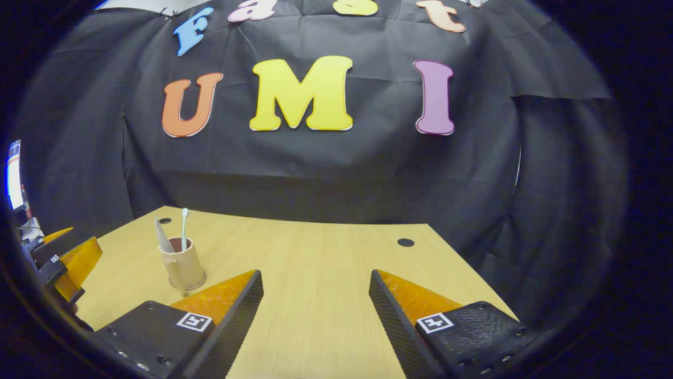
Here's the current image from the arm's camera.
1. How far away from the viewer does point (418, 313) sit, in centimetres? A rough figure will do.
approx. 8 cm
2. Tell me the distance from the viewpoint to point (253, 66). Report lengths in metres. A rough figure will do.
approx. 0.57 m
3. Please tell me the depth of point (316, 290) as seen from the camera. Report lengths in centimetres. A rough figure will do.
approx. 39 cm
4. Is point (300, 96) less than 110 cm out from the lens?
yep
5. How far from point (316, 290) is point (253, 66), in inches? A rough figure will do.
approx. 31 in
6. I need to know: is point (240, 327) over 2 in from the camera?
yep
